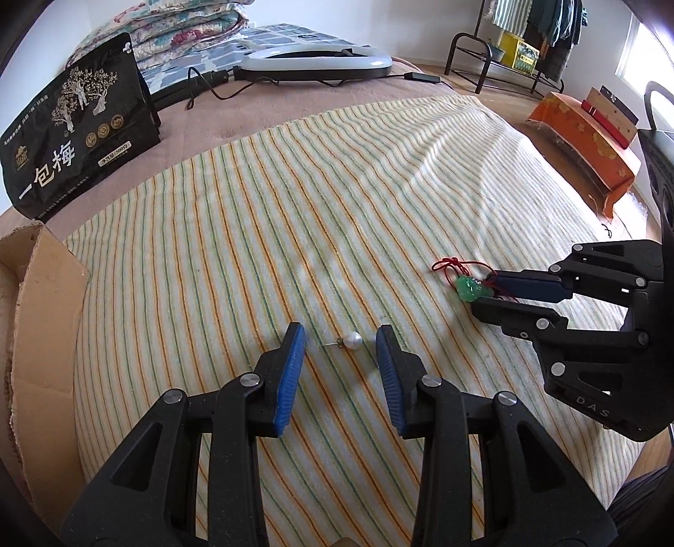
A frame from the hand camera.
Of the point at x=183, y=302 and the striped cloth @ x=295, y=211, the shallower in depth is the point at x=183, y=302.
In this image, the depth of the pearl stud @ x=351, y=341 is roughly 11.9 centimetres.
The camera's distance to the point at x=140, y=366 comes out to 10.6 centimetres.
